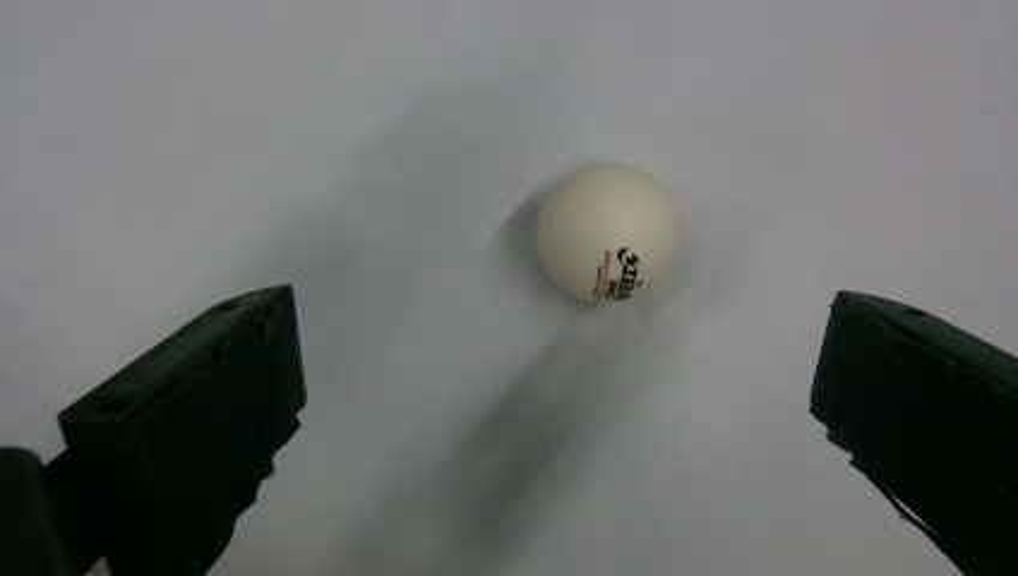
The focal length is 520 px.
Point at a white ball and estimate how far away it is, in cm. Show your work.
Pixel: (608, 214)
Endpoints: (539, 232), (678, 232)
Size in pixels = 678 − 539 = 139 px
Actual size ≈ 3.7 cm
Distance from the camera = focal length × actual size ÷ size in pixels = 520 × 3.7 ÷ 139 = 13.8 cm
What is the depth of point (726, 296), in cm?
16.7
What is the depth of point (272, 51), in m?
0.183
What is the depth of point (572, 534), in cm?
15.5
